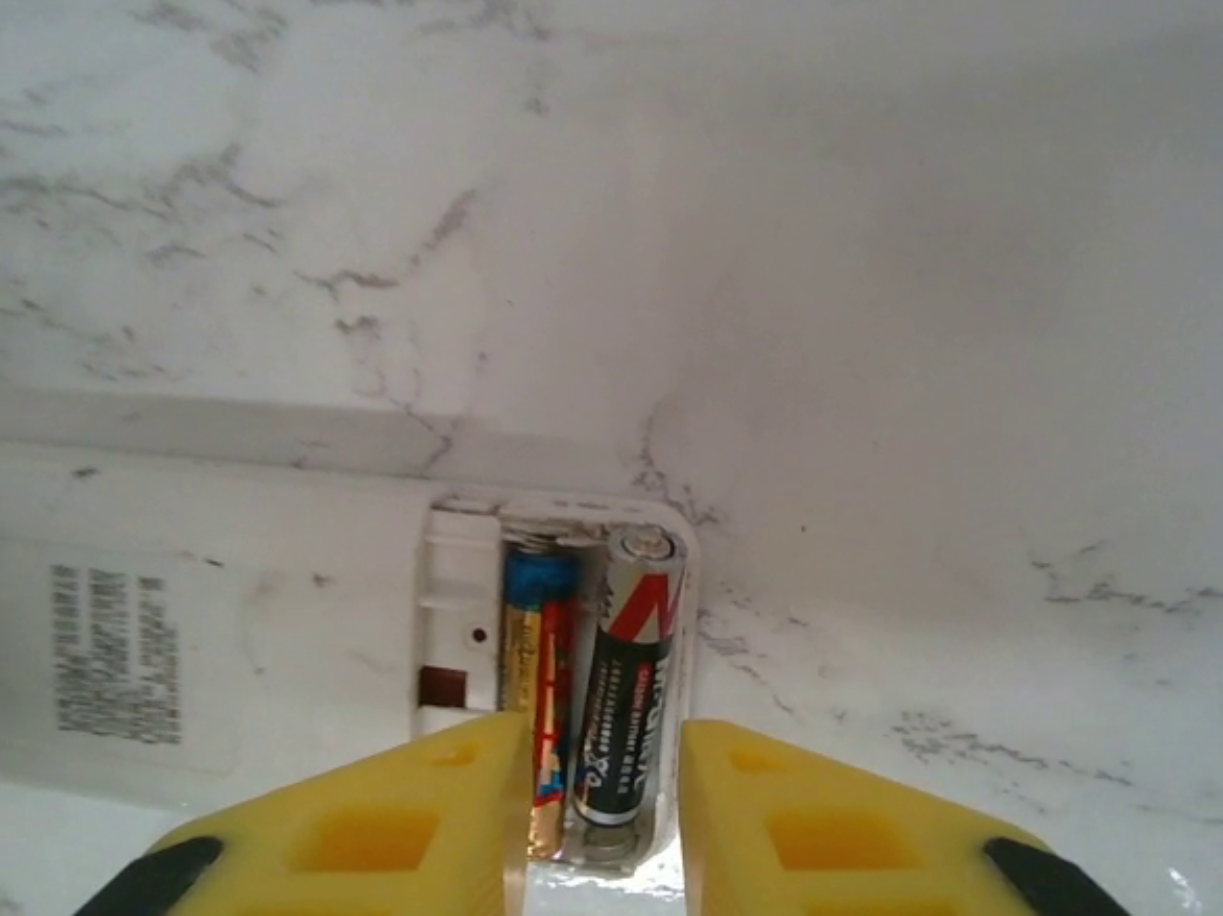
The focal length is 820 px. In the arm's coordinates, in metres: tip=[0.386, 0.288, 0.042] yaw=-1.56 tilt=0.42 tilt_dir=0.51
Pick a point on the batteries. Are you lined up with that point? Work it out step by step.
Batteries: pixel (593, 695)
Going straight down, the gripper lands at: (630, 709)
Gap right in the image ~ -0.005 m
Gap up in the image ~ 0.002 m
Image right, in the arm's axes = (cos(yaw), sin(yaw)) = (cos(-1.56), sin(-1.56)) = (0.011, -1.000)
Image up, in the arm's axes = (-sin(yaw), cos(yaw)) = (1.000, 0.011)
Move = gap right * image right + gap up * image up = -0.005 * (0.011, -1.000) + 0.002 * (1.000, 0.011) = (0.002, 0.005) m
Goal = tip + move = (0.386, 0.288) + (0.002, 0.005) = (0.388, 0.293) m
Distance to move = sqrt(0.002**2 + 0.005**2) = 0.005 m
Lined up (within 0.02 m)? 0.005 < 0.02, so yes
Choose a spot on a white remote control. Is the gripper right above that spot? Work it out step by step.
White remote control: pixel (207, 643)
Going straight down, the gripper lands at: (630, 709)
Gap right in the image ~ -0.060 m
Gap up in the image ~ 0.007 m
Image right, in the arm's axes = (cos(yaw), sin(yaw)) = (cos(-1.56), sin(-1.56)) = (0.011, -1.000)
Image up, in the arm's axes = (-sin(yaw), cos(yaw)) = (1.000, 0.011)
Move = gap right * image right + gap up * image up = -0.060 * (0.011, -1.000) + 0.007 * (1.000, 0.011) = (0.006, 0.060) m
Goal = tip + move = (0.386, 0.288) + (0.006, 0.060) = (0.392, 0.348) m
Distance to move = sqrt(0.006**2 + 0.060**2) = 0.060 m
Lined up (within 0.02 m)? 0.060 >= 0.02, so no
